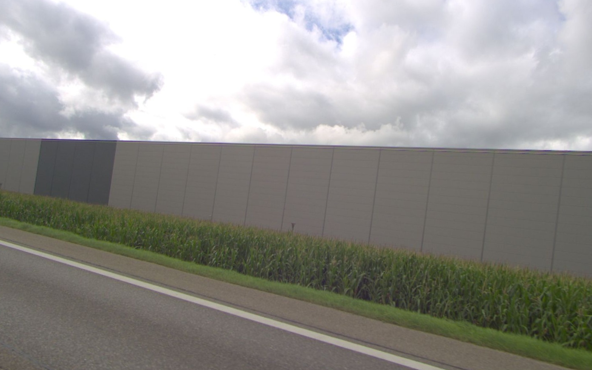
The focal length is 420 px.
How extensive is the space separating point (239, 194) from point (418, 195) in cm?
3017

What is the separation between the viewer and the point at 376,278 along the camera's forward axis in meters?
13.8

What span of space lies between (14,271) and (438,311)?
1038 centimetres

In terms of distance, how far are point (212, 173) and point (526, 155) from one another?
49311 millimetres

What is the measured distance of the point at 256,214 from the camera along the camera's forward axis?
228 ft

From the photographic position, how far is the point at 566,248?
153ft

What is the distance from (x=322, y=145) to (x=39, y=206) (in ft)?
142

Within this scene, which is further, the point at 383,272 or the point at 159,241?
the point at 159,241

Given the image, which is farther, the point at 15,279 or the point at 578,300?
the point at 578,300

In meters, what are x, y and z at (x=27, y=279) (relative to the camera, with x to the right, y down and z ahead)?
(-4.26, 1.45, 6.60)

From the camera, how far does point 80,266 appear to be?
8408mm

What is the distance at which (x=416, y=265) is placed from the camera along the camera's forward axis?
541 inches

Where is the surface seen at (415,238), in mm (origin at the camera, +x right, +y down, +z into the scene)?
(15945, 6856, 55441)

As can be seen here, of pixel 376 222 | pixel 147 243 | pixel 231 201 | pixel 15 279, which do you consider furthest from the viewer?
pixel 231 201

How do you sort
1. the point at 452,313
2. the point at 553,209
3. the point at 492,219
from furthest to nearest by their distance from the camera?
the point at 492,219, the point at 553,209, the point at 452,313

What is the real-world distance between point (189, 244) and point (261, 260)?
392cm

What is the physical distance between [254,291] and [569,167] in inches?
2000

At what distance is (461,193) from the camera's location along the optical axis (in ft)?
175

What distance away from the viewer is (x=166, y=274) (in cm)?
891

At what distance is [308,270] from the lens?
14908 mm

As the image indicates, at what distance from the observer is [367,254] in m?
15.2

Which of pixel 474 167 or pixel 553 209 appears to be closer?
pixel 553 209

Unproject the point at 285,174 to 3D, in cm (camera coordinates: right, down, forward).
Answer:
(-174, -153, 6747)
